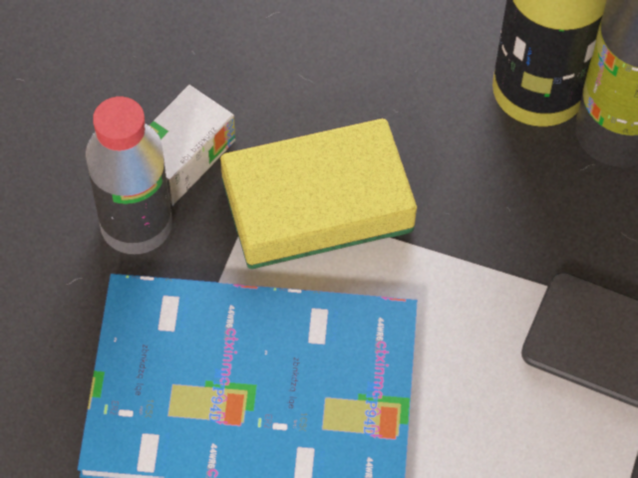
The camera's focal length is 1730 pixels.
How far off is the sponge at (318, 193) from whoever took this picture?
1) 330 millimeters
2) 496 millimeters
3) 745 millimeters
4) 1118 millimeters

4

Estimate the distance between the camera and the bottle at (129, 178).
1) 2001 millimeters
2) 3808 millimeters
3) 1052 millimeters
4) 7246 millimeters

3

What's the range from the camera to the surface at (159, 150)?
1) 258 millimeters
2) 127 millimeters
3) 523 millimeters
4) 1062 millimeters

4

